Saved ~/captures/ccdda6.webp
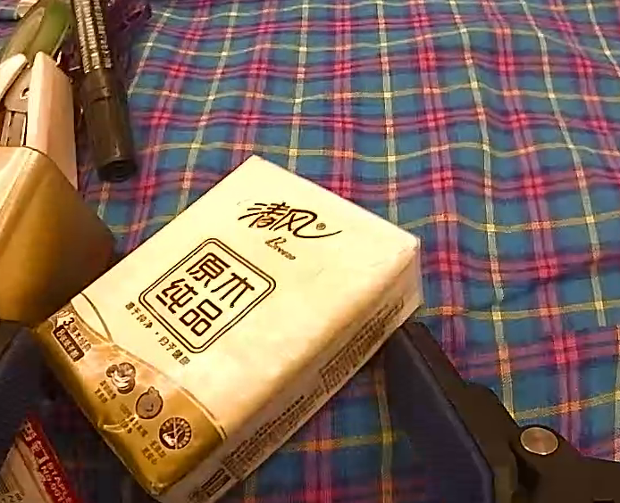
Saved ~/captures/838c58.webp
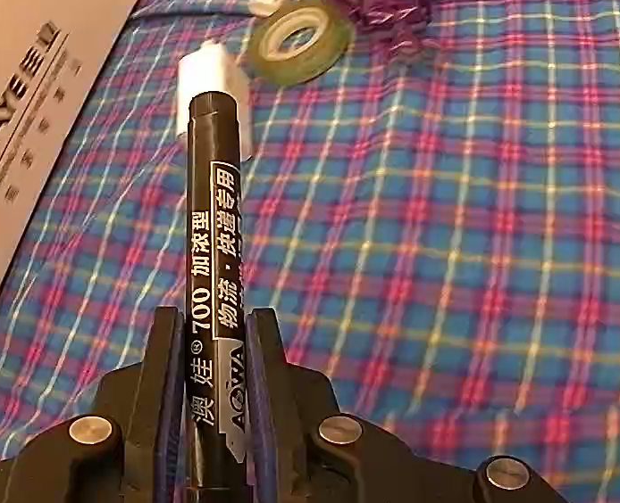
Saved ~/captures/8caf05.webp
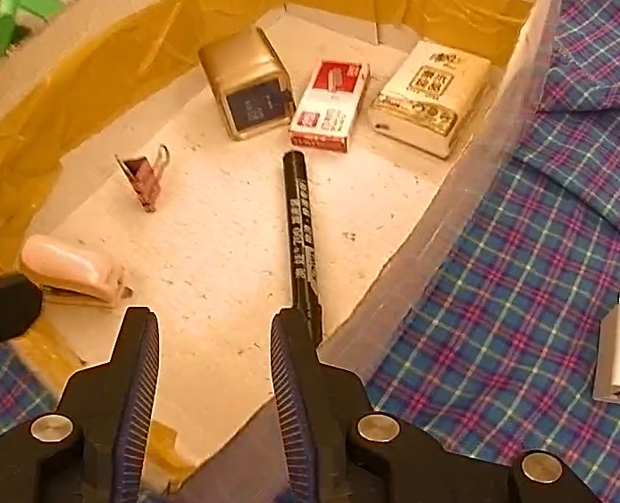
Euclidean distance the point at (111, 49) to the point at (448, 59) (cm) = 21
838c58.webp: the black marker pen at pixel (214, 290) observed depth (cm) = 12
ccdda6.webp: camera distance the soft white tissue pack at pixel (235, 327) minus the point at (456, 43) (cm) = -8
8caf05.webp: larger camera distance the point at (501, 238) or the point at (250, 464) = point at (501, 238)
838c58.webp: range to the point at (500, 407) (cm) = 15
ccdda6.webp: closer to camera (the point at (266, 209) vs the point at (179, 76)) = point at (266, 209)
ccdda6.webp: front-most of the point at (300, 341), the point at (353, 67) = point at (300, 341)
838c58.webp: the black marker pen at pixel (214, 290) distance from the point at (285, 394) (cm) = 4
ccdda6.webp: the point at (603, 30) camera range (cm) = 19
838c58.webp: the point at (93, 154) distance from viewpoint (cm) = 27
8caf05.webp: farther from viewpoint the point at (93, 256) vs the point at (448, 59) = point at (448, 59)
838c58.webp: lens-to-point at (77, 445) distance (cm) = 7
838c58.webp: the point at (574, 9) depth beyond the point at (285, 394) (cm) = 10
